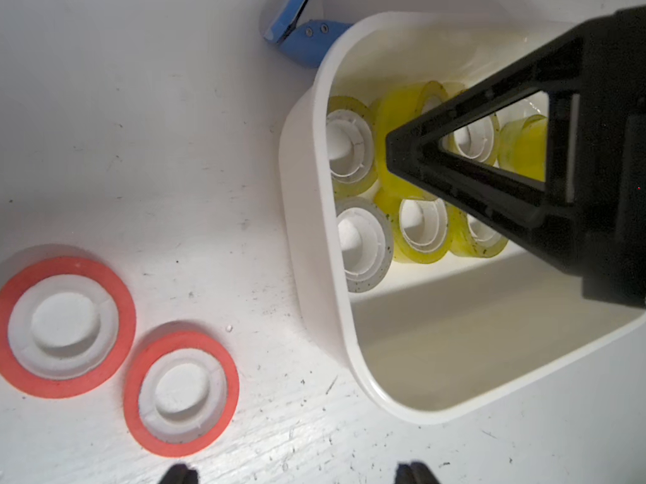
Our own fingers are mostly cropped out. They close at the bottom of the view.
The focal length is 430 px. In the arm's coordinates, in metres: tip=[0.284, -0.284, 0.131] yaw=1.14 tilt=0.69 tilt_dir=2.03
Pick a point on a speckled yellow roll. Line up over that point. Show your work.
Speckled yellow roll: at (422, 243)
Spot straight below the gripper: (188, 369)
Offset right in the image ≈ 0.131 m
Offset up in the image ≈ 0.056 m
Image right, in the arm's axes = (cos(yaw), sin(yaw)) = (cos(1.14), sin(1.14)) = (0.418, 0.909)
Image up, in the arm's axes = (-sin(yaw), cos(yaw)) = (-0.909, 0.418)
Move = offset right × image right + offset up × image up = 0.131 × (0.418, 0.909) + 0.056 × (-0.909, 0.418) = (0.004, 0.142) m
Goal = tip + move = (0.284, -0.284) + (0.004, 0.142) = (0.288, -0.142) m
Length of the move = √(0.004² + 0.142²) = 0.142 m
Lined up to begin with (within 0.02 m)? 0.142 ≥ 0.02, so no
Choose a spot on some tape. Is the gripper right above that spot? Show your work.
Tape: at (60, 319)
Spot straight below the gripper: (188, 369)
Offset right in the image ≈ -0.052 m
Offset up in the image ≈ 0.024 m
Image right, in the arm's axes = (cos(yaw), sin(yaw)) = (cos(1.14), sin(1.14)) = (0.418, 0.909)
Image up, in the arm's axes = (-sin(yaw), cos(yaw)) = (-0.909, 0.418)
Move = offset right × image right + offset up × image up = -0.052 × (0.418, 0.909) + 0.024 × (-0.909, 0.418) = (-0.044, -0.037) m
Goal = tip + move = (0.284, -0.284) + (-0.044, -0.037) = (0.240, -0.321) m
Length of the move = √((-0.044)² + (-0.037)²) = 0.057 m
Lined up (within 0.02 m)? 0.057 ≥ 0.02, so no
